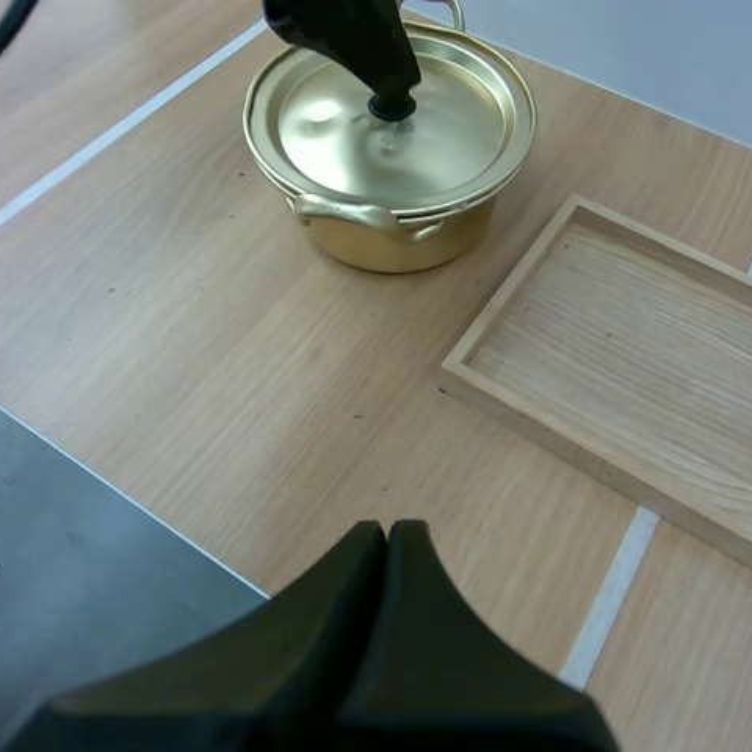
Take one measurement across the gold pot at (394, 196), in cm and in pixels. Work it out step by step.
Real span ≈ 15.9 cm
Opposite edges: (275, 183), (532, 105)
Apparent span = sqrt((532 - 275)^2 + (183 - 105)^2) = 269 px
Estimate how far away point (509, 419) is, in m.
0.329
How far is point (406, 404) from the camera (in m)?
0.342
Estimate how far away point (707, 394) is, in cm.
34.4
